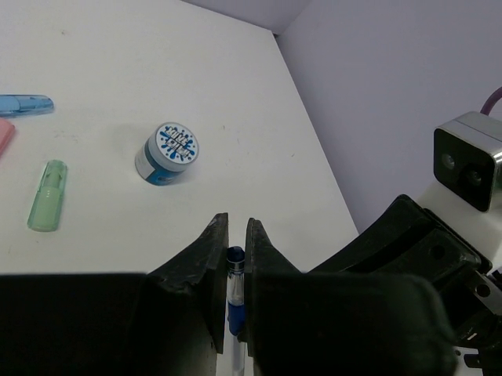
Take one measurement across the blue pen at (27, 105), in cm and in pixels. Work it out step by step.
Actual size ≈ 2.3 cm
Edges: (27, 95), (27, 114)
Size in the image = 114 - 95 = 19 px
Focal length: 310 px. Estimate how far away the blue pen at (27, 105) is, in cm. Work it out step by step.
Distance = focal length × actual size / size in the image = 310 × 2.3 / 19 = 37.5 cm
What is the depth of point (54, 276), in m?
0.035
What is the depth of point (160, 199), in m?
0.432
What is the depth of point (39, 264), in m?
0.319
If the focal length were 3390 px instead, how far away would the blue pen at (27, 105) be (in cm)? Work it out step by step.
Distance = focal length × actual size / size in the image = 3390 × 2.3 / 19 = 410.4 cm
